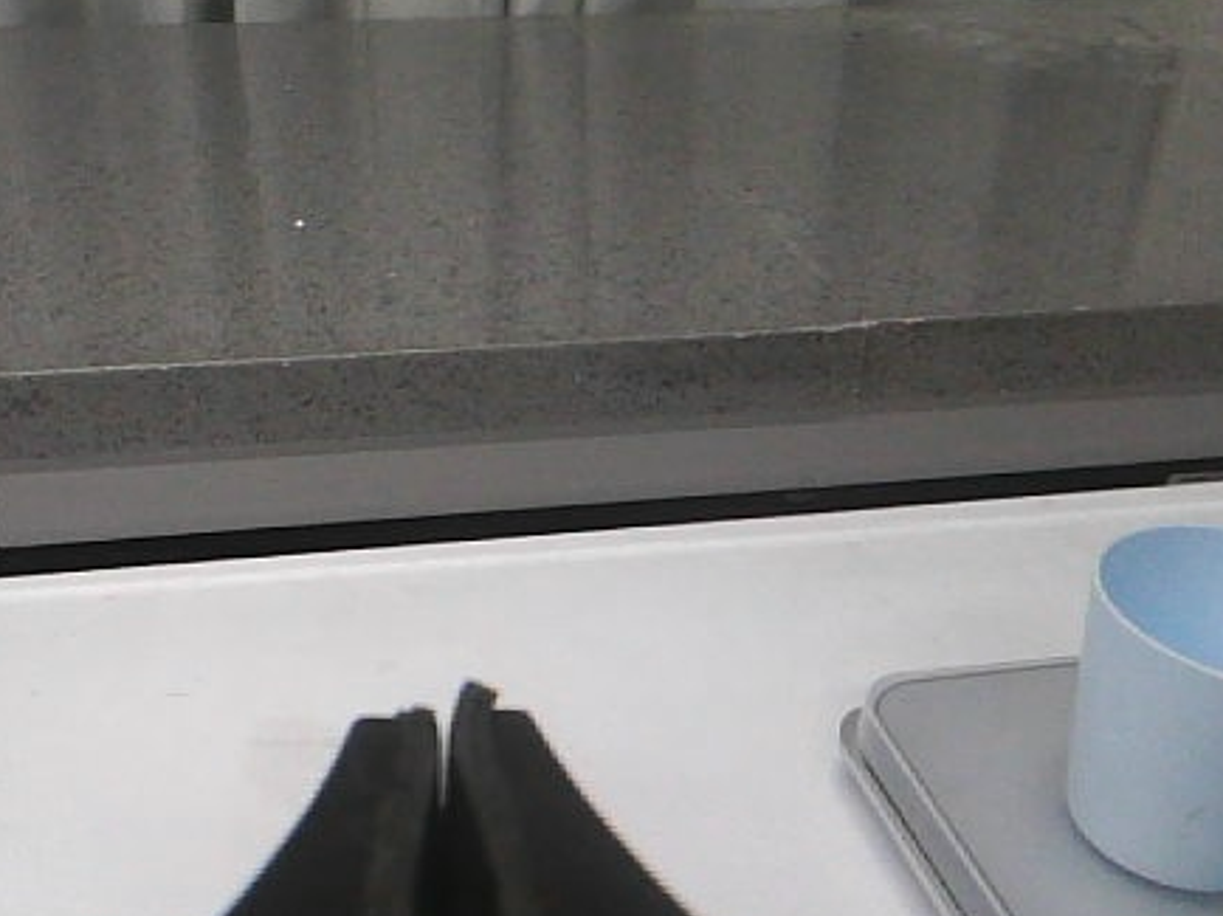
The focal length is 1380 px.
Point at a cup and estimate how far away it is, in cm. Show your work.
Position in the image: (1204, 737)
Edge pixels: (1203, 528), (1203, 889)
Apparent size = 889 - 528 = 361 px
Actual size: about 10.0 cm
Depth = focal length * actual size / apparent size = 1380 * 10.0 / 361 = 38.2 cm
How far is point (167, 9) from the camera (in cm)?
108.2
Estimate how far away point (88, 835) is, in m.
0.46
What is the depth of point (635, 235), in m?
0.68
